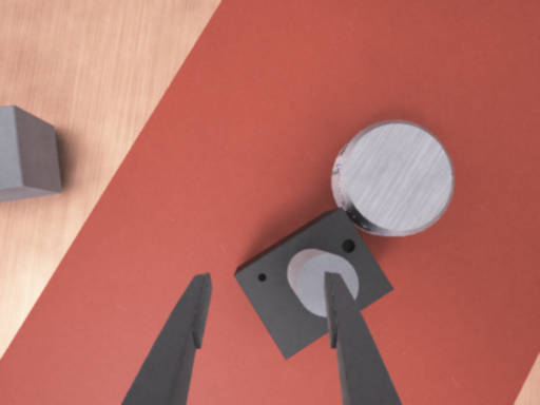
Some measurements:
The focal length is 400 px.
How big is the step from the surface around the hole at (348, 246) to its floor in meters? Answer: 0.012m
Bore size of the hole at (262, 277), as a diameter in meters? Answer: 0.005m
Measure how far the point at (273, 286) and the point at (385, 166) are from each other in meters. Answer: 0.117m
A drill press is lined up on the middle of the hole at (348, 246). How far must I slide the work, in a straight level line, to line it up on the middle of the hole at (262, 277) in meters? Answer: 0.058m
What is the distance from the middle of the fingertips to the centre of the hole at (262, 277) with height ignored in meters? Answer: 0.010m
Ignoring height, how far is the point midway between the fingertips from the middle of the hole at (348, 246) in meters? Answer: 0.056m
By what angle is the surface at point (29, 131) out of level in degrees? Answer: 90°
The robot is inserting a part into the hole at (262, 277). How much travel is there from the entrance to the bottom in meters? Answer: 0.010m
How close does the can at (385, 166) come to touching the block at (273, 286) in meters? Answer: 0.009m
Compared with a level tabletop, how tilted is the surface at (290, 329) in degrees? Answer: 0°
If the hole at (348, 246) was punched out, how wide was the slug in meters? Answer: 0.009m
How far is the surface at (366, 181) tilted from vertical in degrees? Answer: 90°
